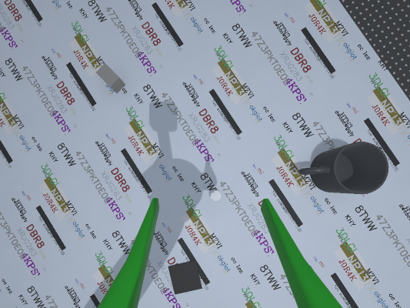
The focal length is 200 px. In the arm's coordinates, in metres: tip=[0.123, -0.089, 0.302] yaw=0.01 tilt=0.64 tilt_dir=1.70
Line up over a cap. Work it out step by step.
Cap: at (215, 194)
Going straight down, the gripper lands at: (212, 191)
Offset right in the image: about 0.007 m
Offset up in the image: about -0.006 m
Image right, in the arm's axes = (cos(yaw), sin(yaw)) = (cos(0.01), sin(0.01)) = (1.000, 0.010)
Image up, in the arm's axes = (-sin(yaw), cos(yaw)) = (-0.010, 1.000)
Move = offset right * image right + offset up * image up = 0.007 * (1.000, 0.010) + (-0.006) * (-0.010, 1.000) = (0.007, -0.006) m
Target = tip + move = (0.123, -0.089) + (0.007, -0.006) = (0.130, -0.095) m
Distance to move = sqrt(0.007^2 + (-0.006)^2) = 0.009 m
Lined up before the move (within 0.02 m)? 0.009 < 0.02, so yes
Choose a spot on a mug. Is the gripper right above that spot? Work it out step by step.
Mug: at (352, 169)
Going straight down, the gripper lands at: (212, 191)
Offset right in the image: about 0.262 m
Offset up in the image: about 0.045 m
Image right, in the arm's axes = (cos(yaw), sin(yaw)) = (cos(0.01), sin(0.01)) = (1.000, 0.010)
Image up, in the arm's axes = (-sin(yaw), cos(yaw)) = (-0.010, 1.000)
Move = offset right * image right + offset up * image up = 0.262 * (1.000, 0.010) + 0.045 * (-0.010, 1.000) = (0.262, 0.048) m
Target = tip + move = (0.123, -0.089) + (0.262, 0.048) = (0.385, -0.041) m
Distance to move = sqrt(0.262^2 + 0.048^2) = 0.266 m
Lined up (within 0.02 m)? 0.266 >= 0.02, so no
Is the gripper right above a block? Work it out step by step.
Block: at (111, 78)
Going straight down, the gripper lands at: (212, 191)
Offset right in the image: about -0.192 m
Offset up in the image: about 0.213 m
Image right, in the arm's axes = (cos(yaw), sin(yaw)) = (cos(0.01), sin(0.01)) = (1.000, 0.010)
Image up, in the arm's axes = (-sin(yaw), cos(yaw)) = (-0.010, 1.000)
Move = offset right * image right + offset up * image up = -0.192 * (1.000, 0.010) + 0.213 * (-0.010, 1.000) = (-0.194, 0.211) m
Target = tip + move = (0.123, -0.089) + (-0.194, 0.211) = (-0.071, 0.122) m
Distance to move = sqrt((-0.194)^2 + 0.211^2) = 0.287 m
Lined up (within 0.02 m)? 0.287 >= 0.02, so no
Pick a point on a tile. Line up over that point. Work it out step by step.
Tile: at (185, 277)
Going straight down, the gripper lands at: (212, 191)
Offset right in the image: about -0.052 m
Offset up in the image: about -0.167 m
Image right, in the arm's axes = (cos(yaw), sin(yaw)) = (cos(0.01), sin(0.01)) = (1.000, 0.010)
Image up, in the arm's axes = (-sin(yaw), cos(yaw)) = (-0.010, 1.000)
Move = offset right * image right + offset up * image up = -0.052 * (1.000, 0.010) + (-0.167) * (-0.010, 1.000) = (-0.050, -0.168) m
Target = tip + move = (0.123, -0.089) + (-0.050, -0.168) = (0.073, -0.257) m
Distance to move = sqrt((-0.050)^2 + (-0.168)^2) = 0.175 m
Lined up before the move (within 0.02 m)? 0.175 >= 0.02, so no
